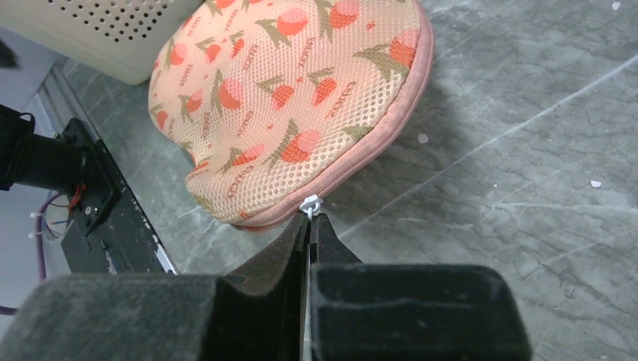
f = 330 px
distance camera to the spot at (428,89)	0.23 m
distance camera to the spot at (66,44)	0.33 m
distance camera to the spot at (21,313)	0.03 m
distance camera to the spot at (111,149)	0.42 m
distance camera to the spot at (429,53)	0.15 m
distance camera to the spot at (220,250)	0.29 m
